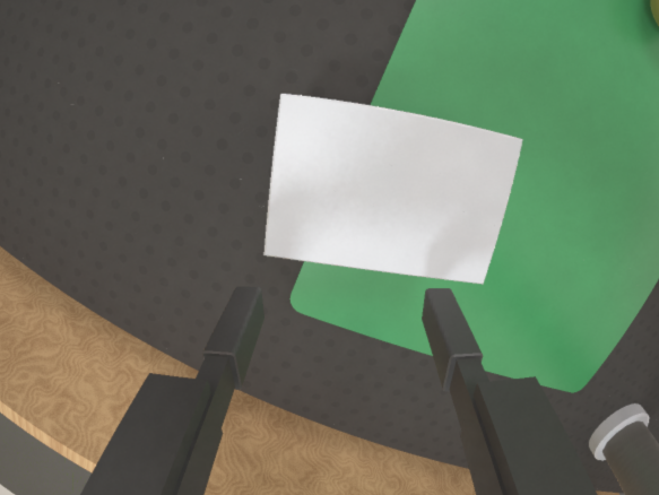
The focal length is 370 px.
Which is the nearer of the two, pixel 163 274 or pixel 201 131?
pixel 201 131

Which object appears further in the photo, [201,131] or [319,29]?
[201,131]

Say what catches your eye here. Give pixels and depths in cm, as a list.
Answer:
- box (387, 190): 15.0 cm

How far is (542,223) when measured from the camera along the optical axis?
250 mm

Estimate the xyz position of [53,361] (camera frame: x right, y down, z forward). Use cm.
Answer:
(-23.9, 9.9, 25.3)

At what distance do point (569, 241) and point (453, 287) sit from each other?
0.338 ft

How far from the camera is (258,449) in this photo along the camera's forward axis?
305 millimetres

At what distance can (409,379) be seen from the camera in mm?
309

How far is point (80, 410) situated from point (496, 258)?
0.348m

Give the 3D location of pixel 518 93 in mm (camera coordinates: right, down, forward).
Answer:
(127, -103, 215)

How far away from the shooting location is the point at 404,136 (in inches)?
5.57

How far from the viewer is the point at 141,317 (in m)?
0.291

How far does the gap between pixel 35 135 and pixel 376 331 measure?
32.3 cm

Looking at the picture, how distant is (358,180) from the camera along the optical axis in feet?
0.488

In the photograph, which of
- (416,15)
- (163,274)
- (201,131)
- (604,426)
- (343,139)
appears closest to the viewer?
(343,139)

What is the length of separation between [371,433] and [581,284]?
24.1cm

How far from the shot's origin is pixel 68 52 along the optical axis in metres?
0.206

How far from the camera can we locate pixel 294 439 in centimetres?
33.7
